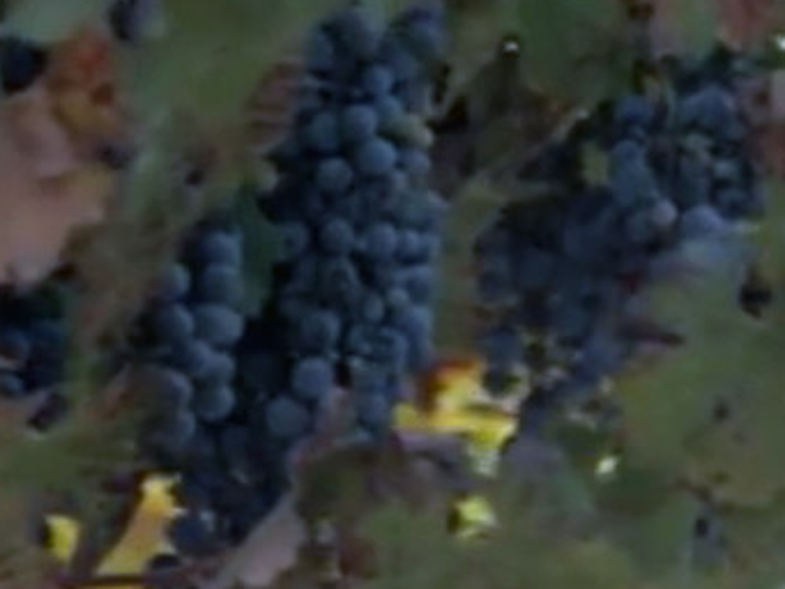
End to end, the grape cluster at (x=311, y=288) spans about 0.14 metres.
